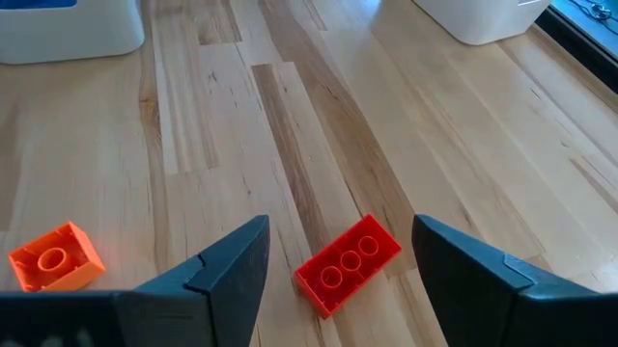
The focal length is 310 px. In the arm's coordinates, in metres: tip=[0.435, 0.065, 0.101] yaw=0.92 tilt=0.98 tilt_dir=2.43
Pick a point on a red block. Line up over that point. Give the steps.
Red block: pixel (338, 271)
Going straight down, the gripper lands at: (320, 293)
Offset right in the image ≈ 0.010 m
Offset up in the image ≈ 0.013 m
Image right, in the arm's axes = (cos(yaw), sin(yaw)) = (cos(0.92), sin(0.92)) = (0.606, 0.796)
Image up, in the arm's axes = (-sin(yaw), cos(yaw)) = (-0.796, 0.606)
Move = offset right × image right + offset up × image up = 0.010 × (0.606, 0.796) + 0.013 × (-0.796, 0.606) = (-0.004, 0.016) m
Goal = tip + move = (0.435, 0.065) + (-0.004, 0.016) = (0.431, 0.081) m
Distance to move = √((-0.004)² + 0.016²) = 0.016 m
Lined up to begin with (within 0.02 m)? 0.016 < 0.02, so yes
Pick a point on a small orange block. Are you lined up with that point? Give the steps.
Small orange block: pixel (56, 264)
Going straight down, the gripper lands at: (320, 293)
Offset right in the image ≈ -0.151 m
Offset up in the image ≈ 0.010 m
Image right, in the arm's axes = (cos(yaw), sin(yaw)) = (cos(0.92), sin(0.92)) = (0.606, 0.796)
Image up, in the arm's axes = (-sin(yaw), cos(yaw)) = (-0.796, 0.606)
Move = offset right × image right + offset up × image up = -0.151 × (0.606, 0.796) + 0.010 × (-0.796, 0.606) = (-0.099, -0.114) m
Goal = tip + move = (0.435, 0.065) + (-0.099, -0.114) = (0.336, -0.049) m
Distance to move = √((-0.099)² + (-0.114)²) = 0.151 m
Lined up (within 0.02 m)? 0.151 ≥ 0.02, so no
